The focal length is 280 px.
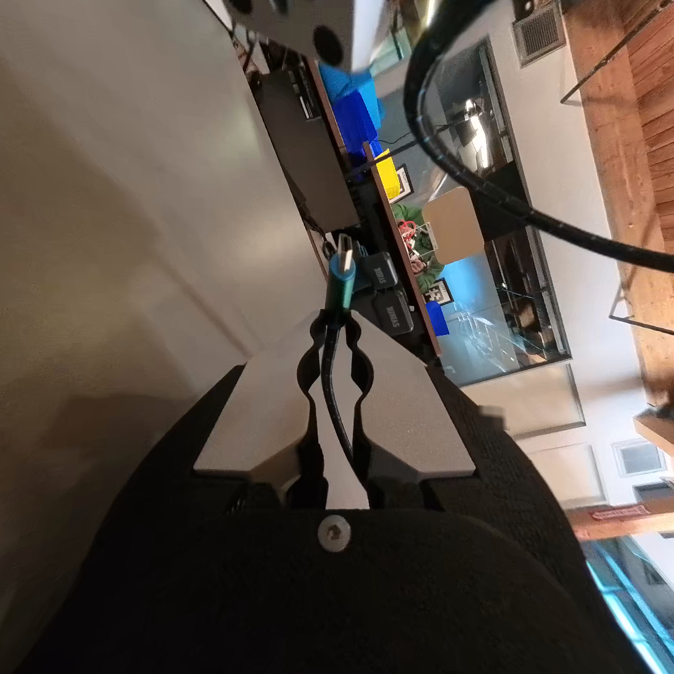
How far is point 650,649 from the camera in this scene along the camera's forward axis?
3.596 meters

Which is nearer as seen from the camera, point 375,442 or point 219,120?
point 375,442

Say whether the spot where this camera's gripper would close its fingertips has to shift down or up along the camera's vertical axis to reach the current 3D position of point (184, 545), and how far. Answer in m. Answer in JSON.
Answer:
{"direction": "down", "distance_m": 0.049}

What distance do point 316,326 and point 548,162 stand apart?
13.885 ft

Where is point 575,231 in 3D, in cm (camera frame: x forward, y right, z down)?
(10.5, 8.8, -3.9)

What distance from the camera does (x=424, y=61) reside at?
0.065 meters

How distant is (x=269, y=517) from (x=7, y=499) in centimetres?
6.3

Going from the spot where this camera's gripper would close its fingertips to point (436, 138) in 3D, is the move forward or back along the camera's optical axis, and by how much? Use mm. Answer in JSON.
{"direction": "back", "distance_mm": 61}

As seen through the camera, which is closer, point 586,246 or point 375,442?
point 375,442

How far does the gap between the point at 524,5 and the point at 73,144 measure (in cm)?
449.6

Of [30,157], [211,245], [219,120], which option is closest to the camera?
[30,157]

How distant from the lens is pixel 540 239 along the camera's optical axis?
3.286 m

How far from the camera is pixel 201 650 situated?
38 mm

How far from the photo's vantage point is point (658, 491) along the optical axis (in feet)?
12.037

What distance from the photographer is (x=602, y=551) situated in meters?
4.187

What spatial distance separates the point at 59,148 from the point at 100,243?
0.115ft

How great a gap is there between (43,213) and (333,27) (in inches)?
3.95

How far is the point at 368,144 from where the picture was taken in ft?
4.671

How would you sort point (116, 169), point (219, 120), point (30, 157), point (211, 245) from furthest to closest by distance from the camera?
point (219, 120)
point (211, 245)
point (116, 169)
point (30, 157)

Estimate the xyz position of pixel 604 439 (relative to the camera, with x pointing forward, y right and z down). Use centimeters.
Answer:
(373.1, 353.2, 135.0)

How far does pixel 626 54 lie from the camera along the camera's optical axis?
105.44 inches

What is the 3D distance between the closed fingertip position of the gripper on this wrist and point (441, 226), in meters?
1.558

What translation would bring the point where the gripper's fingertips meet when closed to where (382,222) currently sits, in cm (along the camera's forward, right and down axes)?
(142.7, 25.4, -62.9)

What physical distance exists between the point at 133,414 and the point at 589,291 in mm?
4488

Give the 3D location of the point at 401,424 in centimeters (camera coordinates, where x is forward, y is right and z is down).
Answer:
(7.5, 1.7, 2.3)

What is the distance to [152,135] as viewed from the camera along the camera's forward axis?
0.492ft

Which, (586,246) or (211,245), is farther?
(211,245)
